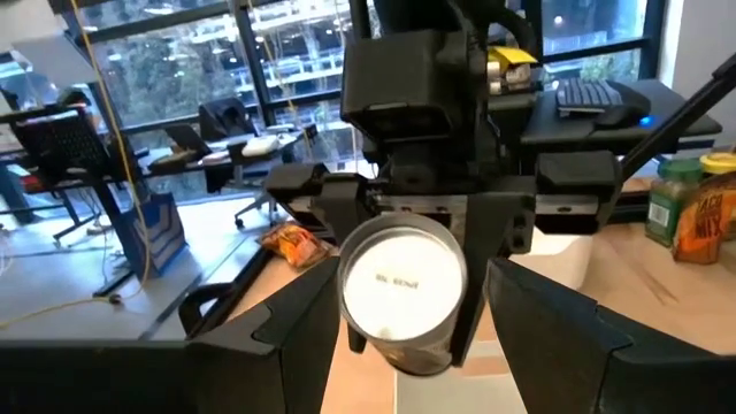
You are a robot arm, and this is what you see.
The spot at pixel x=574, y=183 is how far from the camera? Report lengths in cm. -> 16.1 centimeters.
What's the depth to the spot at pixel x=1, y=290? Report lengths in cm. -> 267.4 centimeters.
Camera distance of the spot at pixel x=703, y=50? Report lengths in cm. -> 257.2 centimeters.
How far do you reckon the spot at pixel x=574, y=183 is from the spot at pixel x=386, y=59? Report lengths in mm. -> 97 millimeters.
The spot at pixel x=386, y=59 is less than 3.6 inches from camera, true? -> No.
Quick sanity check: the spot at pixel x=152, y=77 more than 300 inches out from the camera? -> No.
